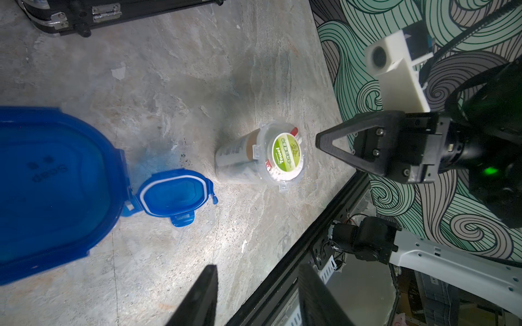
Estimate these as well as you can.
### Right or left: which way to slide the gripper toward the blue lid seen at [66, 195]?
Left

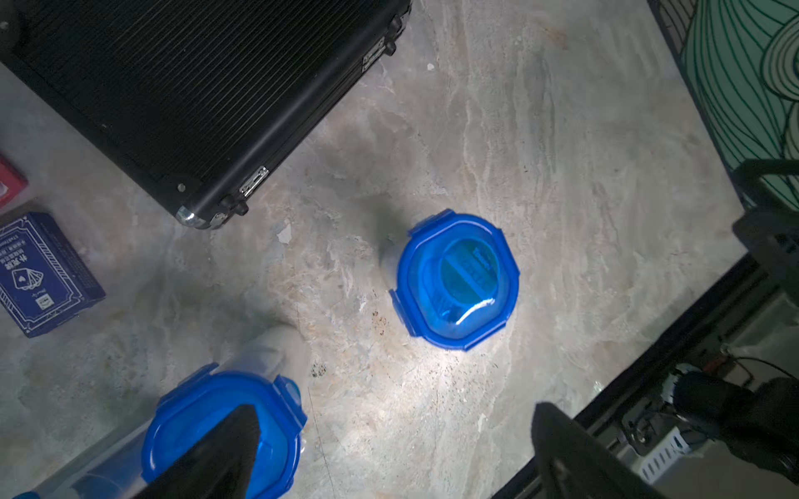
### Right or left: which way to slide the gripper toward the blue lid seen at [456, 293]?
Right

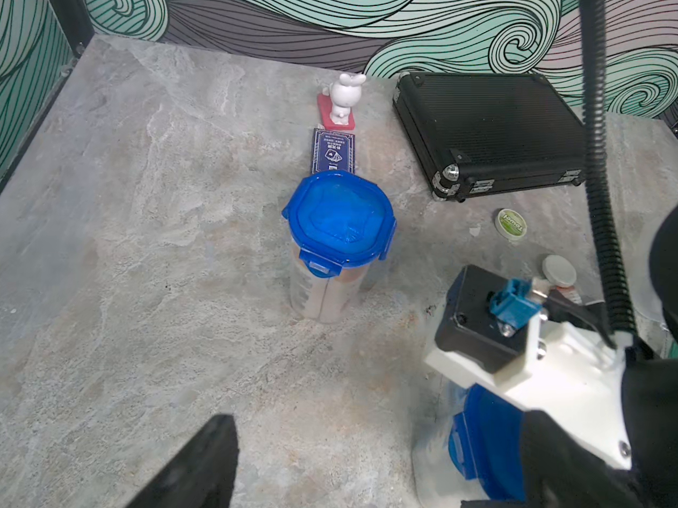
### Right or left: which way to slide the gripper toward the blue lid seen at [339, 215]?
Left

